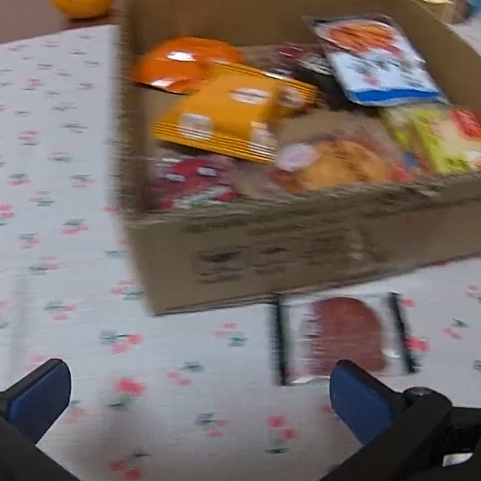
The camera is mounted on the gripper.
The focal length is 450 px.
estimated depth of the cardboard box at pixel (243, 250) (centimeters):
19
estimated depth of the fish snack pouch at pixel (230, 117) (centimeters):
25
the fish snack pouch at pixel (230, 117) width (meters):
0.06
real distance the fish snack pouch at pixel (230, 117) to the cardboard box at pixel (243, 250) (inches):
4
